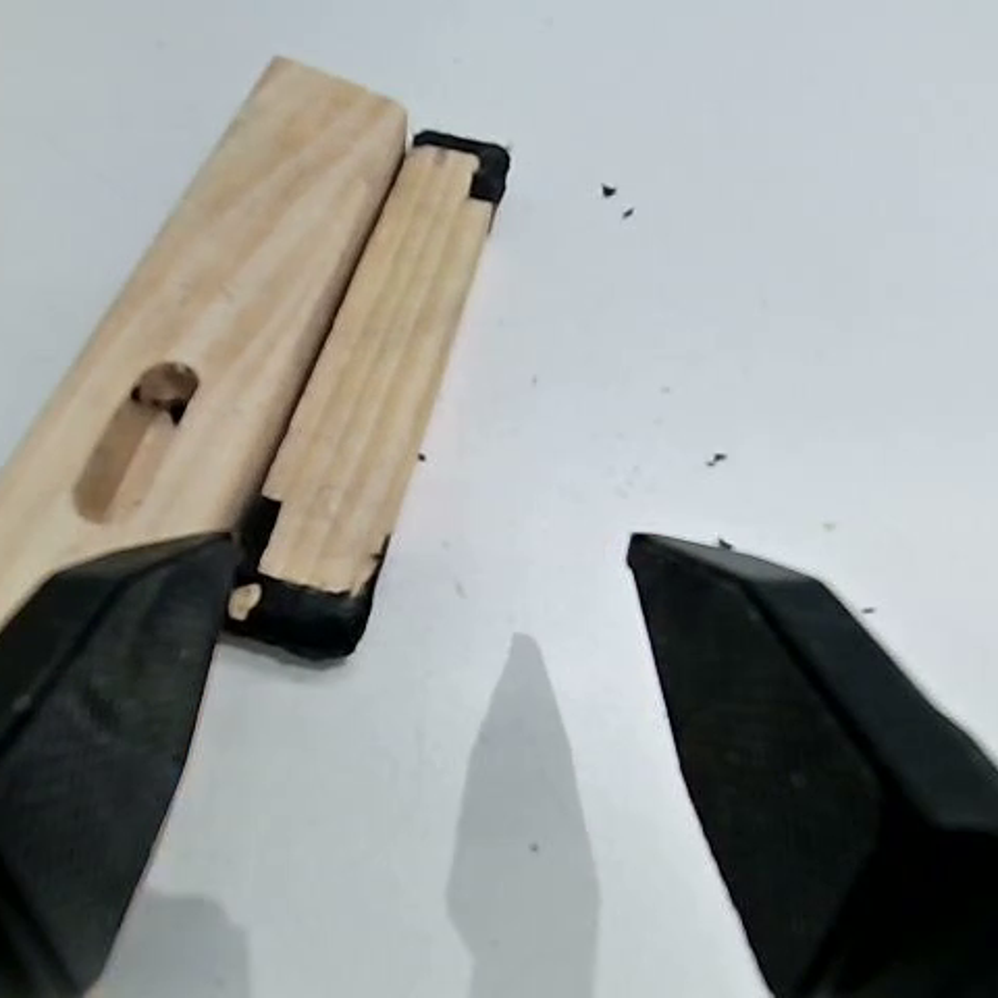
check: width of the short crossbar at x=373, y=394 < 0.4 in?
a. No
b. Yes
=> a
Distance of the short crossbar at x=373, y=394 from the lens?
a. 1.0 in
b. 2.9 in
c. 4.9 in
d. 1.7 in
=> c
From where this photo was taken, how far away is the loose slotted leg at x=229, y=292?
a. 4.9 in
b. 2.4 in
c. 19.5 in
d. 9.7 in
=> a
